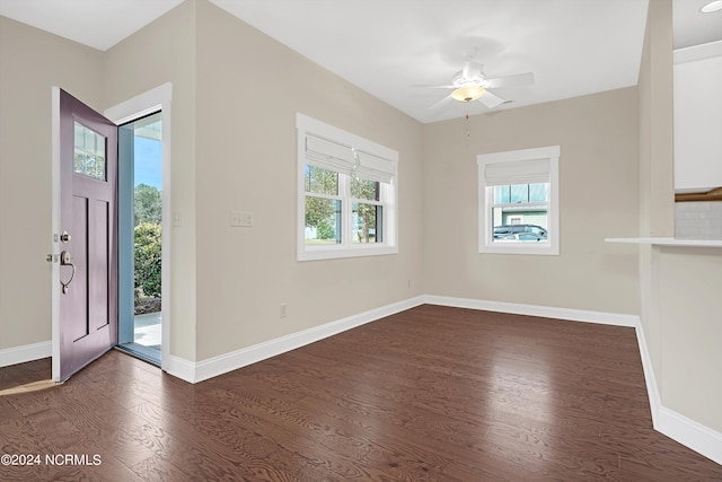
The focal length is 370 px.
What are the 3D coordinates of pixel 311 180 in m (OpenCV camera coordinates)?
(-0.52, -0.65, 3.93)

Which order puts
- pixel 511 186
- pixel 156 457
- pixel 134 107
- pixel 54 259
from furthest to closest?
pixel 511 186 > pixel 134 107 > pixel 54 259 > pixel 156 457

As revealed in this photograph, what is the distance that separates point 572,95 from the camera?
4.66 meters

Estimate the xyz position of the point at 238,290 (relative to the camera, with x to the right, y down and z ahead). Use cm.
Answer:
(-99, 40, 299)

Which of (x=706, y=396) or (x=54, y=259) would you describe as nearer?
(x=706, y=396)

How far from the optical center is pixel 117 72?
3.41m

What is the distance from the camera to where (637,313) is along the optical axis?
14.1ft

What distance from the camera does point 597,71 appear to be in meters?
3.99

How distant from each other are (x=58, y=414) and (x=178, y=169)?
5.65ft

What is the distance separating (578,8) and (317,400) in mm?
3486

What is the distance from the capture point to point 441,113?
17.7 feet

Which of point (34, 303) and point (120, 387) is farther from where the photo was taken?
point (34, 303)

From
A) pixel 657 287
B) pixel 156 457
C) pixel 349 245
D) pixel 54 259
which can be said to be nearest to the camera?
pixel 156 457

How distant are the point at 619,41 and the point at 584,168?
1.65 m

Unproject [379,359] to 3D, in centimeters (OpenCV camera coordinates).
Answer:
(16, 103, 322)

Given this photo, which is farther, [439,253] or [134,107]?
[439,253]

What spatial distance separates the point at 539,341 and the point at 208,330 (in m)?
3.14

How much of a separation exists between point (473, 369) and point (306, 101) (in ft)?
9.51

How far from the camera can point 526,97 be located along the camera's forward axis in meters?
4.73

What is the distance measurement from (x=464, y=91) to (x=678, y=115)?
1.72 meters

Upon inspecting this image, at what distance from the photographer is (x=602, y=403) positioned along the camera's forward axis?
2.35 m

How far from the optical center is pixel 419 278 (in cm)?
579

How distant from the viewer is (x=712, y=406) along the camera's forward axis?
180cm
